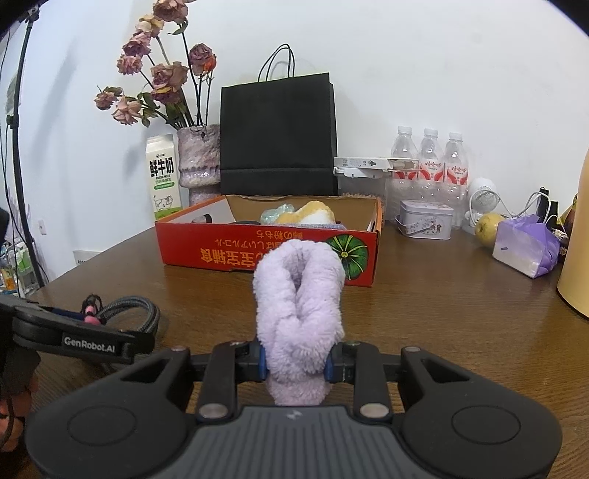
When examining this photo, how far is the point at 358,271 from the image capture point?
12.61 inches

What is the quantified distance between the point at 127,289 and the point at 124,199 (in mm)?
669

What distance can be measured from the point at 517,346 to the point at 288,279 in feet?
0.816

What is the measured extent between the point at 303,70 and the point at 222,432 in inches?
28.12

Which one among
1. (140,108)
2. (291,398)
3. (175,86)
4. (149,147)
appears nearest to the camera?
(291,398)

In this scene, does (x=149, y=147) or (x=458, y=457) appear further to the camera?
(x=149, y=147)

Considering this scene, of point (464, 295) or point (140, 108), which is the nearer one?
point (464, 295)

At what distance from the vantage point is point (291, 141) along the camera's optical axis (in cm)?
51.9

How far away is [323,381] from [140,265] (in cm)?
42.2

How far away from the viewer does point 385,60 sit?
1.592 feet

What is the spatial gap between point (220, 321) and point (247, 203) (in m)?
0.359

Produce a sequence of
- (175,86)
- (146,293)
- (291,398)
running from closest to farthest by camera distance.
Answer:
(291,398) → (146,293) → (175,86)

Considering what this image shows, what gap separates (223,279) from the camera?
1.175ft

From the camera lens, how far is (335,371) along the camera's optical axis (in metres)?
0.091

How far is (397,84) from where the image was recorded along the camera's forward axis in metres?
0.505

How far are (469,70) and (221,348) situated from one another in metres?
0.751

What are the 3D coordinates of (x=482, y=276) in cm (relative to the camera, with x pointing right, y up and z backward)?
(27.7, -1.7, -33.7)

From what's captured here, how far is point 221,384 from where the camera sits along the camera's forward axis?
0.068 meters

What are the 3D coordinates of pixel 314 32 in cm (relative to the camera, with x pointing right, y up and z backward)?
(4.7, 57.6, -49.2)

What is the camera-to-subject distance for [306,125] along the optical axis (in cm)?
49.6

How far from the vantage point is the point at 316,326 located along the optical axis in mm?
103

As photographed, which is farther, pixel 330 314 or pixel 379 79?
pixel 379 79

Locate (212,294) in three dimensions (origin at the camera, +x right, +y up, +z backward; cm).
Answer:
(-10.2, -3.5, -32.3)
